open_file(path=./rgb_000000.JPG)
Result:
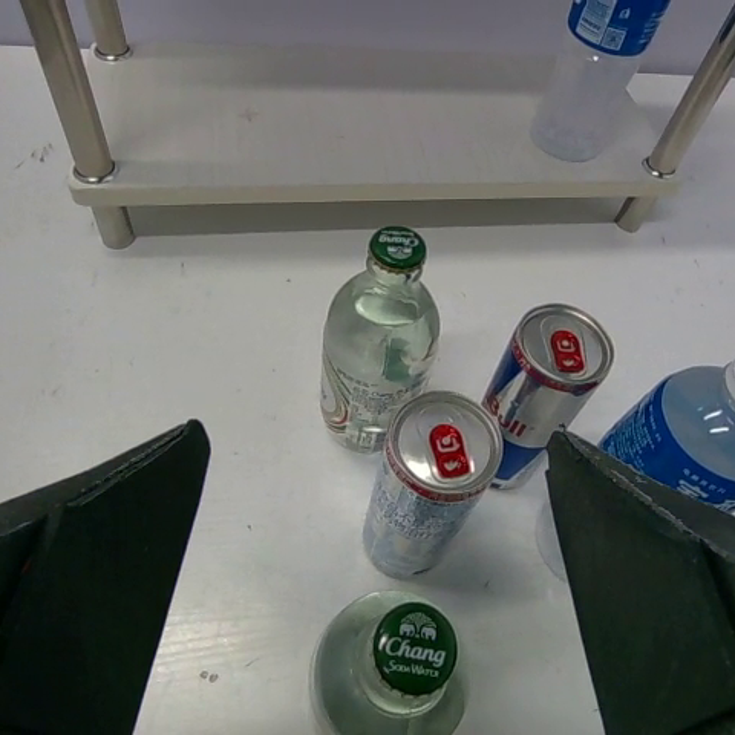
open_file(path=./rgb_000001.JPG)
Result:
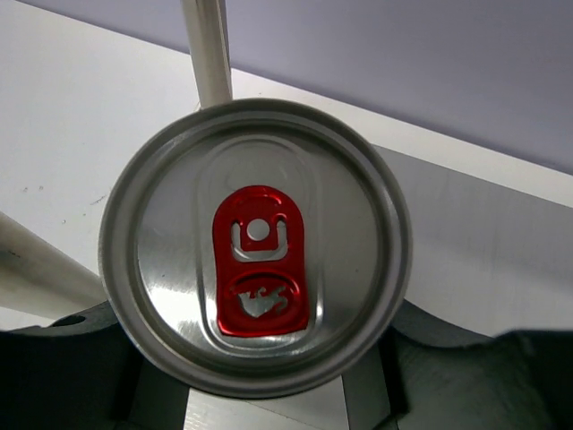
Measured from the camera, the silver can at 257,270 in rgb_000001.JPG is 7 centimetres away.
